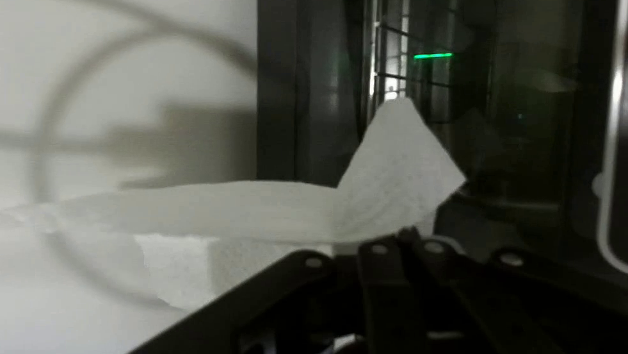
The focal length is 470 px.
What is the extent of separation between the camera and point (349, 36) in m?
0.246

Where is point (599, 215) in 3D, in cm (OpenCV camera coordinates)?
(9.7, 1.3, 16.4)

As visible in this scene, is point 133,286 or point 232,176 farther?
point 232,176

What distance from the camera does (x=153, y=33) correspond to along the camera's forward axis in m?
0.224

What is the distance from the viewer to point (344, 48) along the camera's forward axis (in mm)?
248

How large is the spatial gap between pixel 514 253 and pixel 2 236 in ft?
0.594

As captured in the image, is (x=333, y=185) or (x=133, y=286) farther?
(x=333, y=185)

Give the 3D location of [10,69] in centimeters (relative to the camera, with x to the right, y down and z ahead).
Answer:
(-11.6, -4.1, 17.4)

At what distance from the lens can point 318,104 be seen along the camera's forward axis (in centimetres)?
25.6

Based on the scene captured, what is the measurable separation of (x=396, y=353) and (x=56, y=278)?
0.555ft

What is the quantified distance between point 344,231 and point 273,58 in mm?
144

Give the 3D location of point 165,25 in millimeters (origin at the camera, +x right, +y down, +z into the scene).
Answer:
(-74, -75, 229)

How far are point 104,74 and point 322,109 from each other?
0.362 feet

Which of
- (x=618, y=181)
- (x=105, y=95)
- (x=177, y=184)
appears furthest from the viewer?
(x=177, y=184)

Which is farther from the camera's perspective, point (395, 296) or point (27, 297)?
point (27, 297)

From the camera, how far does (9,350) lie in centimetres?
18.3

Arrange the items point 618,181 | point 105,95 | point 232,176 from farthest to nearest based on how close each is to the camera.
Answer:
point 232,176, point 105,95, point 618,181

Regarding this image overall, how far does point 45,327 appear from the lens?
19.4 cm

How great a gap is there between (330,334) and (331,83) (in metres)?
0.157

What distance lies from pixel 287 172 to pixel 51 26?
0.444 feet

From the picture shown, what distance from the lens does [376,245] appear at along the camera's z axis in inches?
5.07

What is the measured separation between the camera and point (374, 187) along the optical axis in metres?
0.165

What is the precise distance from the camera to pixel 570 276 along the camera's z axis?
0.115m
